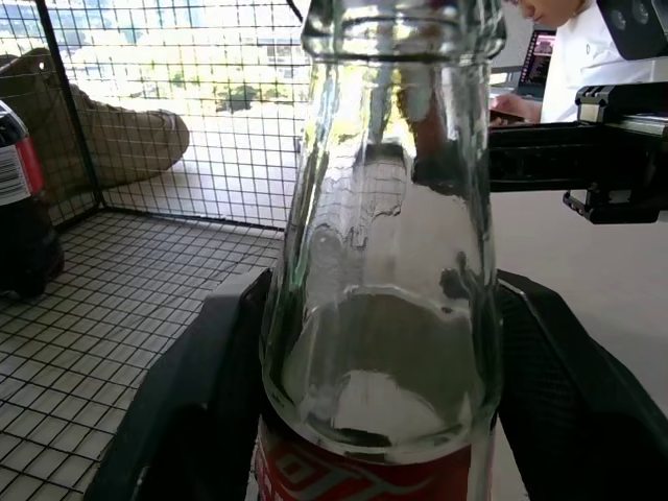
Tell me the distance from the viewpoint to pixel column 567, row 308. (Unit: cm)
7.1 cm
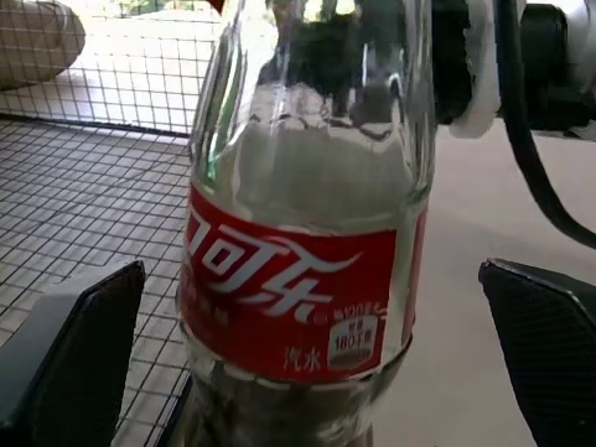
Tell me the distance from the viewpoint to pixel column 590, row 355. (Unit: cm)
7.0 cm
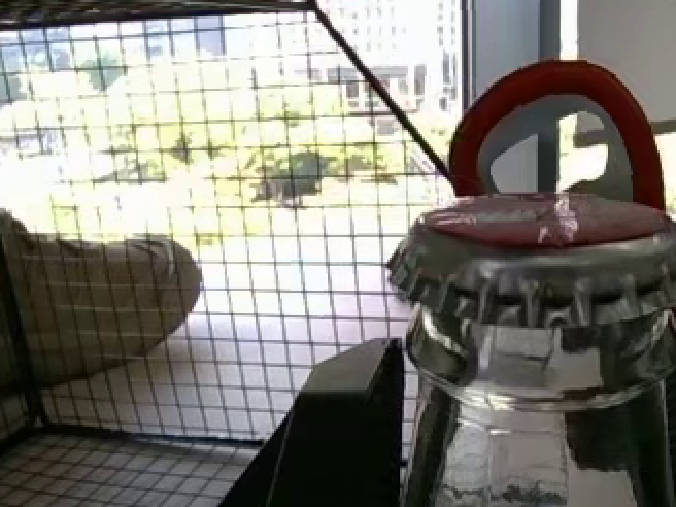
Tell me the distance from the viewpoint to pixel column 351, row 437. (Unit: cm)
8.1 cm
